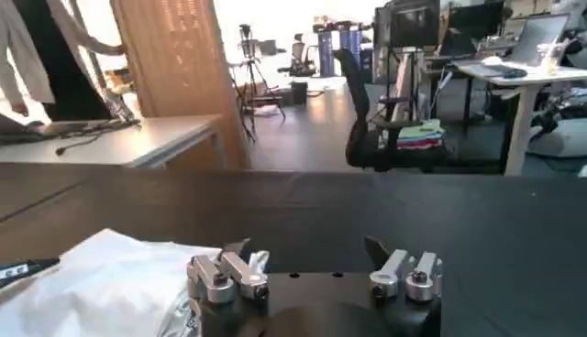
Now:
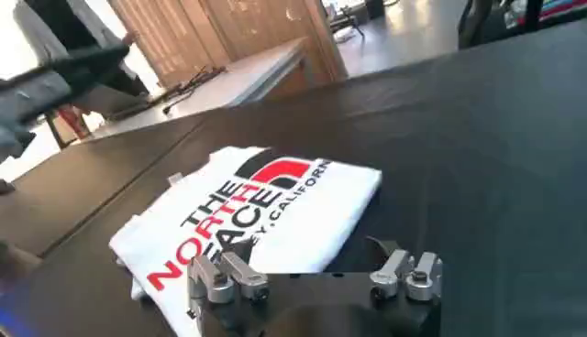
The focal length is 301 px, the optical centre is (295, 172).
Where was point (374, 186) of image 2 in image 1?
hidden
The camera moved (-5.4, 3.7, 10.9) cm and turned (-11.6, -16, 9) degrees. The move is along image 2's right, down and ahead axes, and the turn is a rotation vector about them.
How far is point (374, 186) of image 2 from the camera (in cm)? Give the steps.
Same point in image 1: hidden, so can't triangulate
Estimated depth ≈ 31.5 cm
